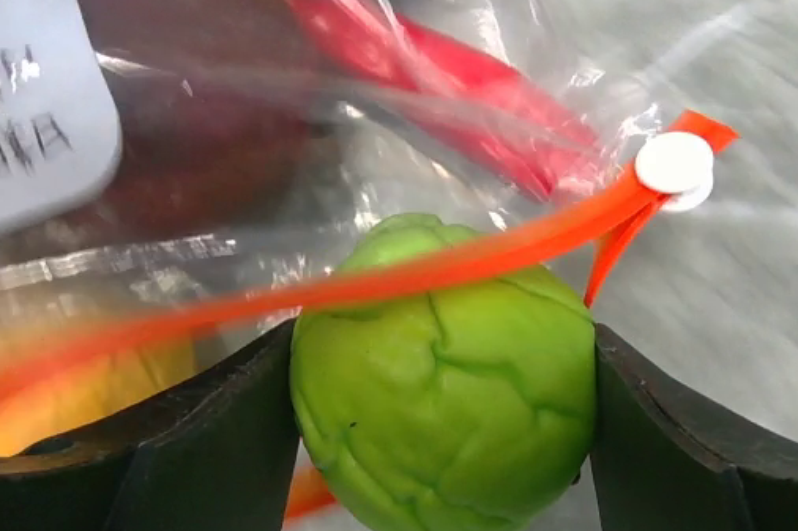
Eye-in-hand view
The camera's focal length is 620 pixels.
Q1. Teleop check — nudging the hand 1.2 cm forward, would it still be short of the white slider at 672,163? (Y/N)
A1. Y

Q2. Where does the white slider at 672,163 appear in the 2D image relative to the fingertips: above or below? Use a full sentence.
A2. In the 2D image, the white slider at 672,163 is above the fingertips.

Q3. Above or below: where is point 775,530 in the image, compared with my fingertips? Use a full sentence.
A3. In the image, point 775,530 is below the fingertips.

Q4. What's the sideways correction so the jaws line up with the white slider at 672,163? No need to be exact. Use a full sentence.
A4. Laterally, the white slider at 672,163 lies away from the gripper tips by 5 cm to the right.

